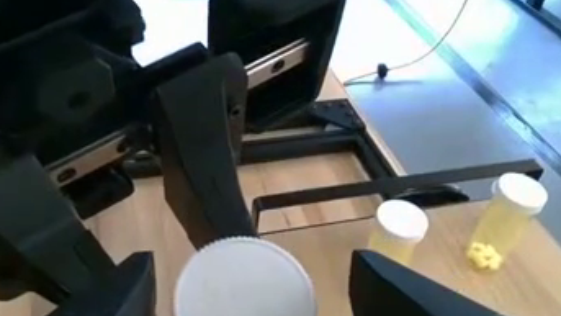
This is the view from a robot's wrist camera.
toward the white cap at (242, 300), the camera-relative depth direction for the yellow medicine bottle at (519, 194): closer
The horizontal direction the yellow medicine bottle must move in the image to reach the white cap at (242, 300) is left.
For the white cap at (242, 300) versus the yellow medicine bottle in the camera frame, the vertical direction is down.
